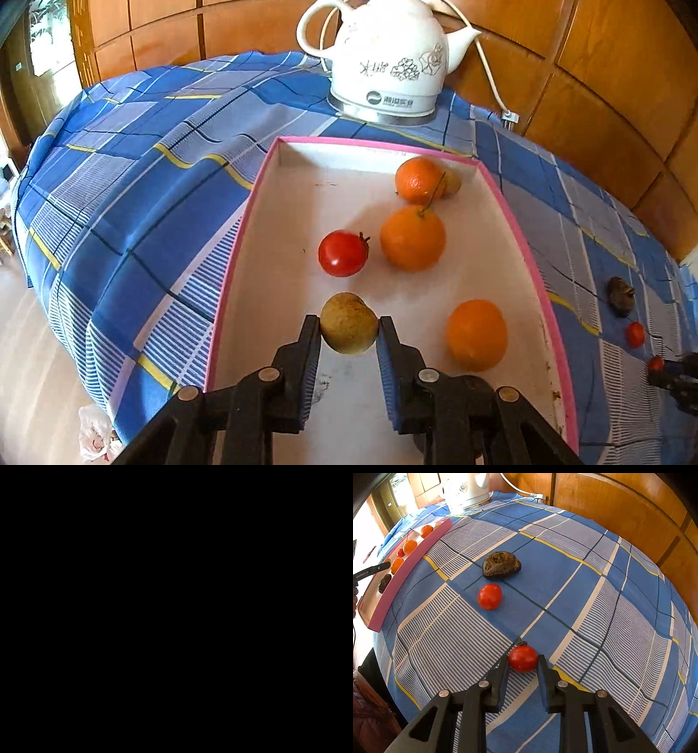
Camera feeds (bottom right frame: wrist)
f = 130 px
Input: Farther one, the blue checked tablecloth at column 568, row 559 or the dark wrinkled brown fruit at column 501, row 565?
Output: the blue checked tablecloth
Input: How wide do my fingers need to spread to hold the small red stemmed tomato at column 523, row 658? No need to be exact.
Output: 1 inch
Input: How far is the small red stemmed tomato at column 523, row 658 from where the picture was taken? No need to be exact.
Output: 4 inches
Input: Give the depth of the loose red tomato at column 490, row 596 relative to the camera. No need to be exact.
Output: 5 inches
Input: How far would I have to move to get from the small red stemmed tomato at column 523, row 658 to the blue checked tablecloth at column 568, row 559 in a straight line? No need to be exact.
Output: 6 inches
